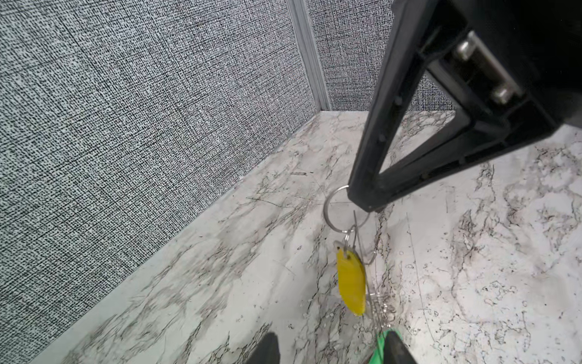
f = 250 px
The depth of the green key @ (374,360) is 0.22 meters.
In this image, the depth of point (169,245) is roughly 0.52 meters.
In this image, the depth of point (216,86) is roughly 0.63 meters.
Comparing point (522,310) and point (160,10), the more distant object is point (160,10).
Between point (560,311) and point (289,180), the object deeper in the scene is point (289,180).
The actual distance between the green key @ (374,360) and point (560,311) is close to 0.19 meters.
From the lens, point (238,224) is about 0.49 meters away.
Straight-line distance, point (289,180) to point (216,86): 0.27 meters.
